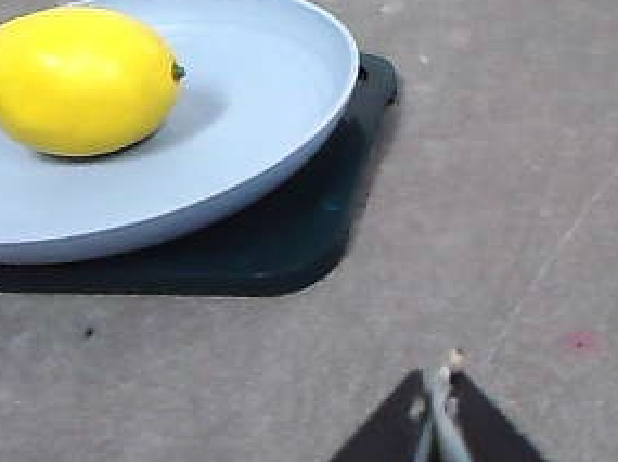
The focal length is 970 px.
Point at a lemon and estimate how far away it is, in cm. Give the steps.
Position in the image: (79, 79)
Endpoints: (78, 7), (78, 155)
Apparent size = 155 - 7 = 148 px
Physical size ≈ 5.6 cm
Distance from the camera = focal length × physical size / apparent size = 970 × 5.6 / 148 = 36.7 cm
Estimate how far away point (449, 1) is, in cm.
51.4
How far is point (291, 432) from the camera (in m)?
0.280
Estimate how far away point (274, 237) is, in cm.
34.5
